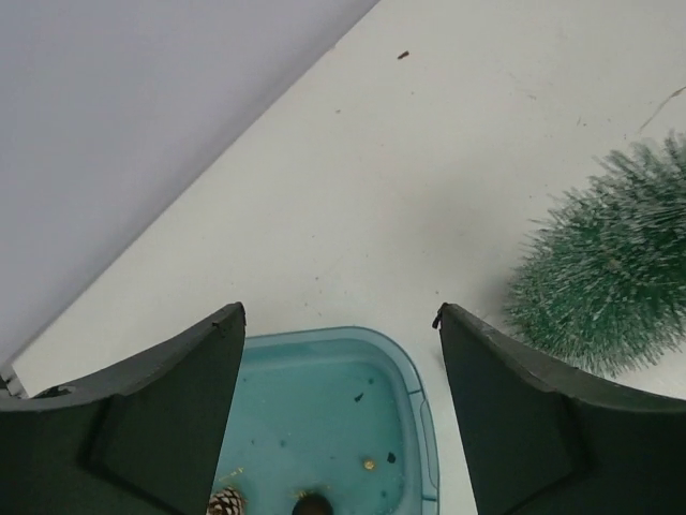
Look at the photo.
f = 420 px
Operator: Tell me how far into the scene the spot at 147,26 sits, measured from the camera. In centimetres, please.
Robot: 45.8 cm
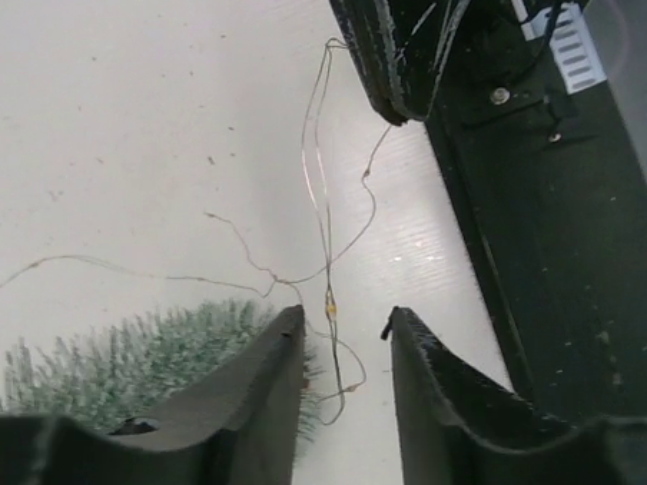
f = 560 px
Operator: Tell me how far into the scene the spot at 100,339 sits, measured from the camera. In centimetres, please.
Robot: 51.6 cm
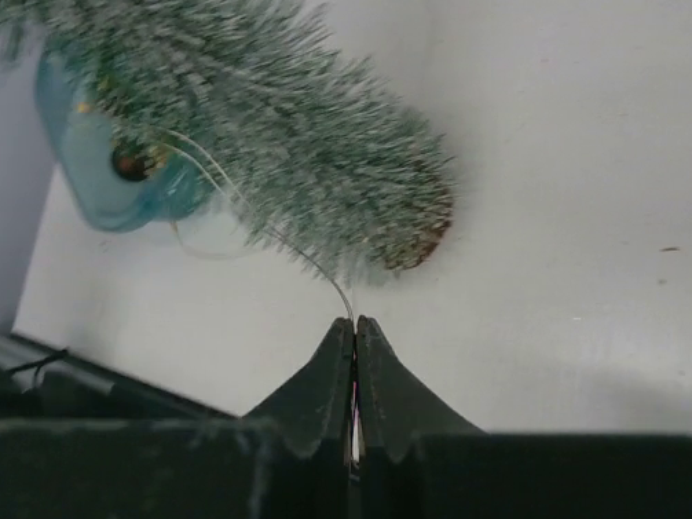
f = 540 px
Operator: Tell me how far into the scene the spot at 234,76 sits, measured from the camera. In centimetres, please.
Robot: 24.3 cm
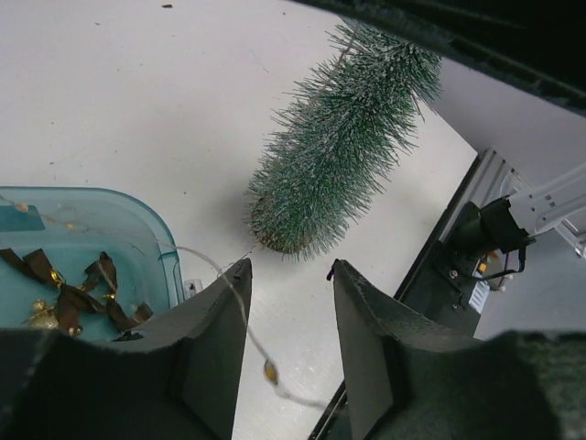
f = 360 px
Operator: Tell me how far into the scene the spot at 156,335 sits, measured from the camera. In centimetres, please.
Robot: 7.3 cm
